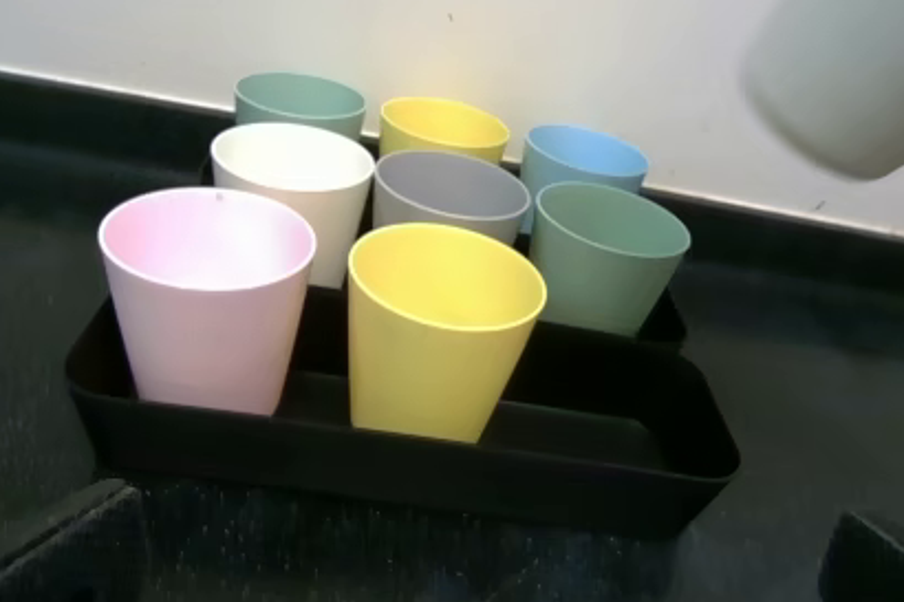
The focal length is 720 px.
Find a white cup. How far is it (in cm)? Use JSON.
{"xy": [298, 164], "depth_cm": 36.2}
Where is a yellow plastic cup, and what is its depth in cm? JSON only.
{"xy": [446, 287], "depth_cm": 31.0}
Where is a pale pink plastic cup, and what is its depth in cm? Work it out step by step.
Location: (206, 248)
Edges: (186, 405), (213, 188)
Size in the image = sqrt((213 - 186)^2 + (405 - 188)^2) = 219 px
Physical size: about 8.9 cm
Depth = focal length * physical size / size in the image = 720 * 8.9 / 219 = 29.3 cm
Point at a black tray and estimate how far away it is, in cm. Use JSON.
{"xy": [631, 420], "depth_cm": 36.0}
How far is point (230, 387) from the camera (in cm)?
26.8
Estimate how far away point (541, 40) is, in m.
0.464
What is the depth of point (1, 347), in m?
0.319
